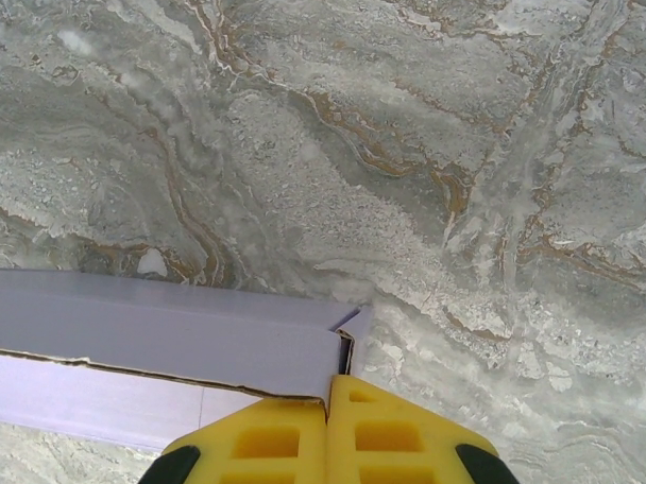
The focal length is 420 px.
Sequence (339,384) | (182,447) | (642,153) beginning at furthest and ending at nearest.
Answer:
(642,153) → (339,384) → (182,447)

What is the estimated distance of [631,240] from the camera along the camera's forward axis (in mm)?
231

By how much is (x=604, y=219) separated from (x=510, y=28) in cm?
12.9

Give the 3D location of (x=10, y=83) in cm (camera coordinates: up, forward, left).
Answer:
(12.0, 31.0, 23.6)

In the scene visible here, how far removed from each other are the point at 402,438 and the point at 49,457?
0.978ft

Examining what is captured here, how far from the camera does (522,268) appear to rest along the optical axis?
0.24 metres

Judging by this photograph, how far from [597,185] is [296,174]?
178 mm

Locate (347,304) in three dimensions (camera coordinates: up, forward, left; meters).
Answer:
(-0.037, 0.250, -0.015)

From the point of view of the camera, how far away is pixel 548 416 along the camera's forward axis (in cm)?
22.7

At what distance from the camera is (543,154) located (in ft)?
0.80

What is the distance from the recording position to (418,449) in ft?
0.22

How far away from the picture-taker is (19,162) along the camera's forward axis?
0.30m

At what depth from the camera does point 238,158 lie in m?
0.27

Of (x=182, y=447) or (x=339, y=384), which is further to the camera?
(x=339, y=384)

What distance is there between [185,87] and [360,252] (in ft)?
0.55

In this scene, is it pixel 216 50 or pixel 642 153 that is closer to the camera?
pixel 642 153

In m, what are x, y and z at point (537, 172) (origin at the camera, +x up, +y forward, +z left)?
(0.041, 0.243, -0.126)

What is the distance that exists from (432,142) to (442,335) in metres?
0.12

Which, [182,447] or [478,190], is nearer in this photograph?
[182,447]

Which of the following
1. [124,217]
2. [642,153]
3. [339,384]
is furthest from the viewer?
[124,217]

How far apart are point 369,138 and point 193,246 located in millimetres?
133

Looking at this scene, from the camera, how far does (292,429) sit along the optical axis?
0.232 feet

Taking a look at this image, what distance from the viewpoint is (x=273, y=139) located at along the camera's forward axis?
10.70 inches
